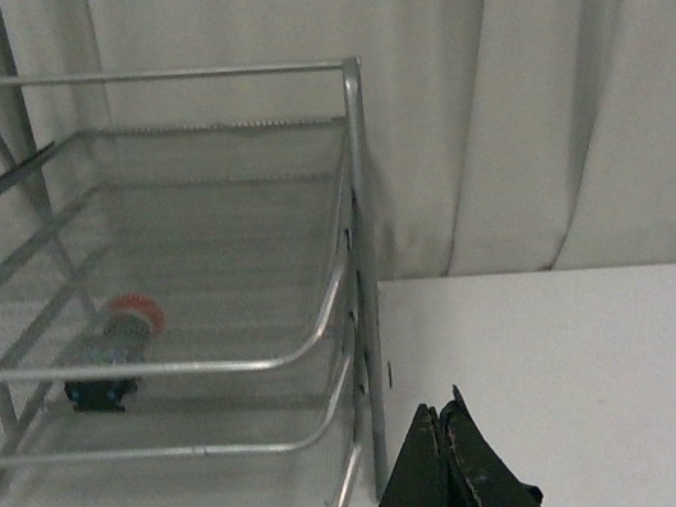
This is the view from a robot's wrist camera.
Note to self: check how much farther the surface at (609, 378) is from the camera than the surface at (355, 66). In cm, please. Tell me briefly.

By about 11.3 cm.

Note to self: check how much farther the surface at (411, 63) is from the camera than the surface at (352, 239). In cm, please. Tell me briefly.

By about 15.1 cm.

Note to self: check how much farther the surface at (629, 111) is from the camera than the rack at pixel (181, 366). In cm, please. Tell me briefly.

By about 26.2 cm.

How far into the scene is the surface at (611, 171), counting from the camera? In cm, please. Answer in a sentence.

I'd estimate 58.3 cm.

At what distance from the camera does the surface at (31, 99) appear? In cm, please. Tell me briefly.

About 54.0 cm.

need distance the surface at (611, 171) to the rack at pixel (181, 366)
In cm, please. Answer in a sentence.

They're about 46.9 cm apart.

